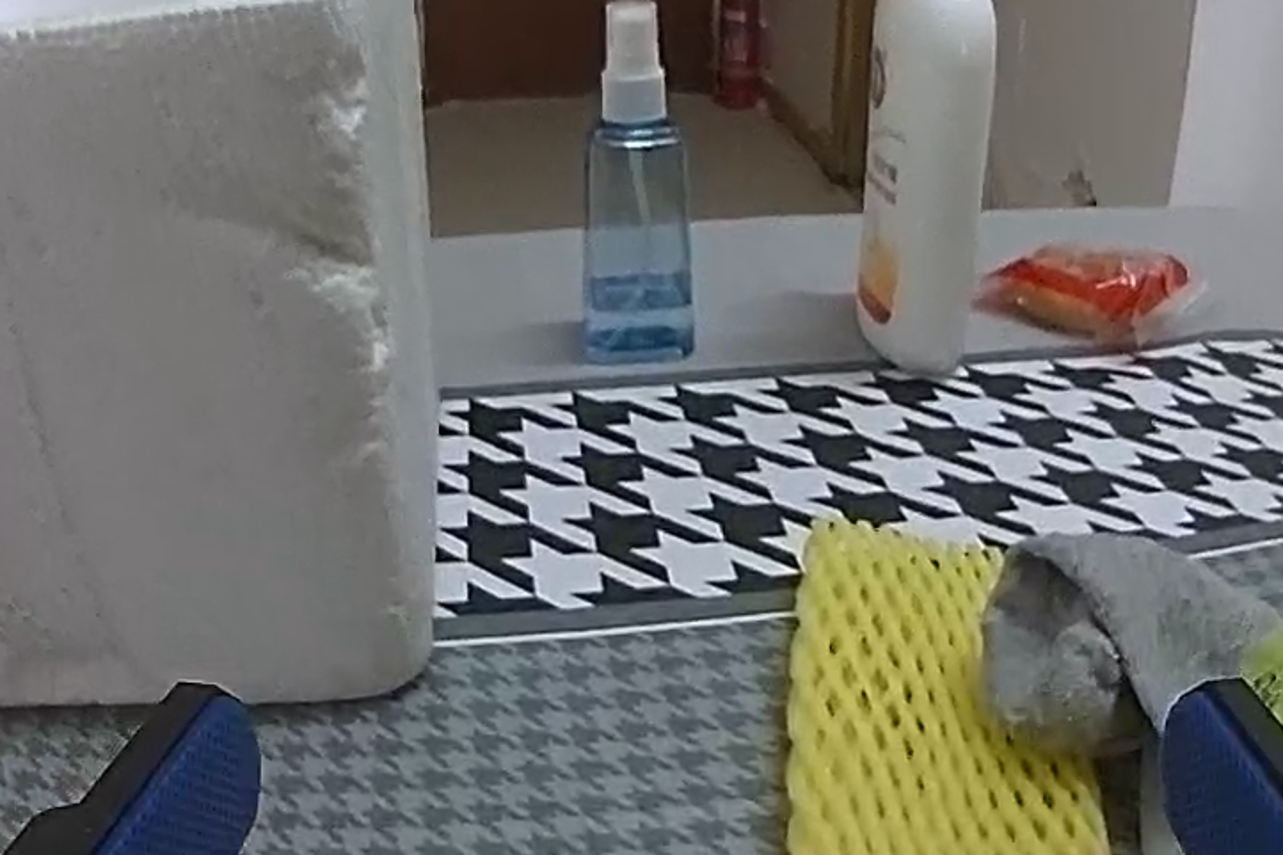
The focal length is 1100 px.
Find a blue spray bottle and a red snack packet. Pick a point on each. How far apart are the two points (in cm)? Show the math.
Blue spray bottle: pixel (633, 244), depth ≈ 38.4 cm
Red snack packet: pixel (1118, 299), depth ≈ 41.4 cm
Offset across the image ≈ 19.0 cm
Depth offset = 41.4 - 38.4 = 3.0 cm
Distance = √(offset across the image² + depth offset²) = √(19.0² + 3.0²) = 19.2 cm
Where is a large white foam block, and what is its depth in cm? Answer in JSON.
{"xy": [41, 283], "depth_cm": 18.0}
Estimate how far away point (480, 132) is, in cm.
341.9
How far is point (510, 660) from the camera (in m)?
0.260
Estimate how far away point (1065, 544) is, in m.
0.220
